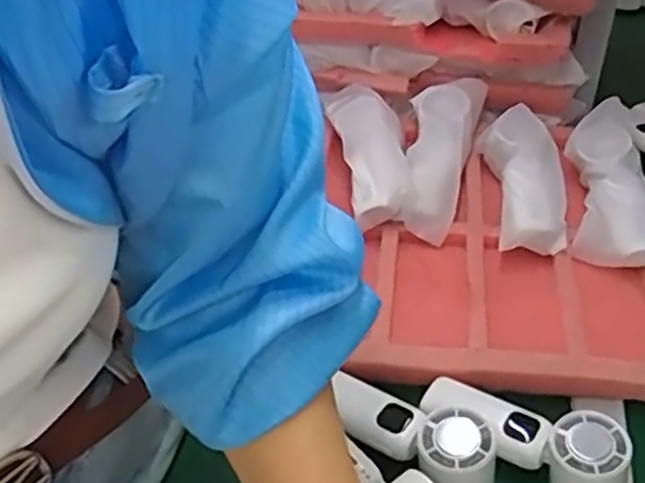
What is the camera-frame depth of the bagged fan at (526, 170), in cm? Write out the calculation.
Edges: (517, 104), (550, 255)
Real size across the view ≈ 15.6 cm
Apparent size = √((550 - 517)² + (255 - 104)²) = 155 px
Focal length ≈ 710 px
Distance = focal length × real size / apparent size = 710 × 15.6 / 155 = 71.5 cm
